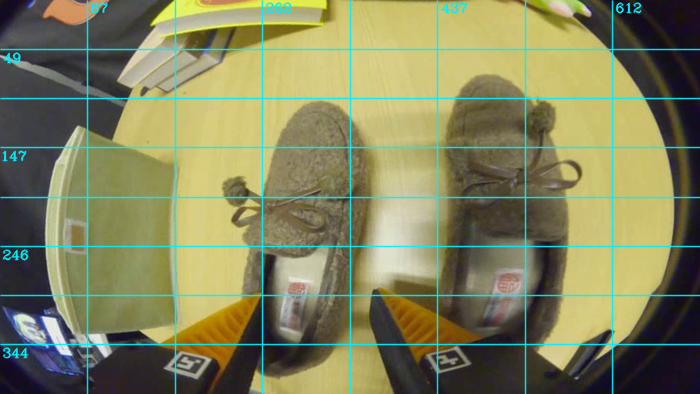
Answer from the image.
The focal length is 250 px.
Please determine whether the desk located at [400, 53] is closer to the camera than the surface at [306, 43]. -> yes
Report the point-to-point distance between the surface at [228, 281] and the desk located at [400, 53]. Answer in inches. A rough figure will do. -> around 14 inches
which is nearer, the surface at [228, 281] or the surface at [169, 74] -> the surface at [228, 281]
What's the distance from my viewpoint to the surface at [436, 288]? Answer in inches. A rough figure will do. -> around 7 inches
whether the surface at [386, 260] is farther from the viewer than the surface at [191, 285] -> no
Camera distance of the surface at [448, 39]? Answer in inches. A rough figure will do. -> around 9 inches
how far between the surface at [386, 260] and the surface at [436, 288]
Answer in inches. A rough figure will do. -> around 2 inches
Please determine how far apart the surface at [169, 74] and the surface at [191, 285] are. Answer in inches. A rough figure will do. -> around 17 inches
